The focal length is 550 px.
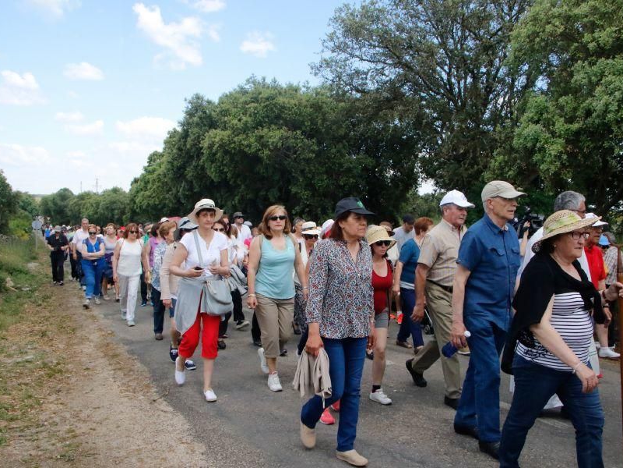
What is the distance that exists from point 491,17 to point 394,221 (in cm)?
1319

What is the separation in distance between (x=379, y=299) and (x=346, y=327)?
4.68 feet

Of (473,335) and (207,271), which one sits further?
(207,271)

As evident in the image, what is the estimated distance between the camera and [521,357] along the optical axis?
10.8 ft

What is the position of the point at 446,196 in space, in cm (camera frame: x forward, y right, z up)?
(527, 131, 36)

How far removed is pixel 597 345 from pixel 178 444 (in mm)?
6458

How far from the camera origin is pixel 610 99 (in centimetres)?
964

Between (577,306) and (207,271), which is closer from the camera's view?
(577,306)

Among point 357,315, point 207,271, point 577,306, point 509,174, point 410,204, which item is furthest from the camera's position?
point 410,204

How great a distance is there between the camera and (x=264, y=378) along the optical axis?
644 centimetres

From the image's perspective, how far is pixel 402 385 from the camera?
19.9 feet

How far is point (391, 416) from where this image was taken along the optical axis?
5.11m

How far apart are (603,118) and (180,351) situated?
336 inches

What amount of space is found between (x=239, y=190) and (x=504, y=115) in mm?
16373

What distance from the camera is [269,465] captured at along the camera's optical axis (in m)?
4.06

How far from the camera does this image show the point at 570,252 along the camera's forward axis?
3168mm

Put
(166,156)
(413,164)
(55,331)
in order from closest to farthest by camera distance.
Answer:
(55,331) → (413,164) → (166,156)

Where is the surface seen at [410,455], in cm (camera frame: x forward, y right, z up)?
(419, 76, -170)

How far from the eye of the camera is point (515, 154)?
13.6m

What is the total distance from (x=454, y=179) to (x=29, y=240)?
37378mm

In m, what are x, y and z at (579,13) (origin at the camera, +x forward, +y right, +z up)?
(10.85, 5.35, 4.39)

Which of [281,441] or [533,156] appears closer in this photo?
[281,441]

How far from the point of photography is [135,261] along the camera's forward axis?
34.7 feet
